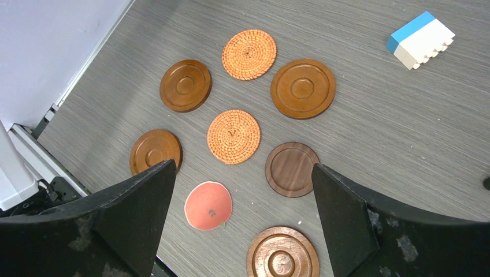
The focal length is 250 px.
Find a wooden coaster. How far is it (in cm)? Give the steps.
Position in the image: (303, 81)
Edges: (271, 89), (335, 89)
Apparent size = 335 - 271 = 64 px
Actual size ≈ 10.7 cm
Distance from the camera = focal length × actual size / apparent size = 250 × 10.7 / 64 = 41.8 cm
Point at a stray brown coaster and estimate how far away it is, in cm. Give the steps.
Position in the image: (293, 158)
Edges: (284, 196), (297, 142)
Apparent size = √((297 - 284)² + (196 - 142)²) = 56 px
Actual size ≈ 8.9 cm
Distance from the camera = focal length × actual size / apparent size = 250 × 8.9 / 56 = 39.7 cm
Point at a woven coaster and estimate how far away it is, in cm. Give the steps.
Position in the image: (233, 132)
Edges: (217, 158), (250, 114)
Apparent size = √((250 - 217)² + (158 - 114)²) = 55 px
Actual size ≈ 9.6 cm
Distance from the camera = focal length × actual size / apparent size = 250 × 9.6 / 55 = 43.6 cm
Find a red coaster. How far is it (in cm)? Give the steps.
Position in the image: (208, 207)
Edges: (208, 181), (208, 229)
Apparent size = 229 - 181 = 48 px
Actual size ≈ 8.1 cm
Distance from the camera = focal length × actual size / apparent size = 250 × 8.1 / 48 = 42.2 cm
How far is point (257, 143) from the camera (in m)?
0.430
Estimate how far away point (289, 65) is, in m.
0.443
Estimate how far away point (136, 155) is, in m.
0.482
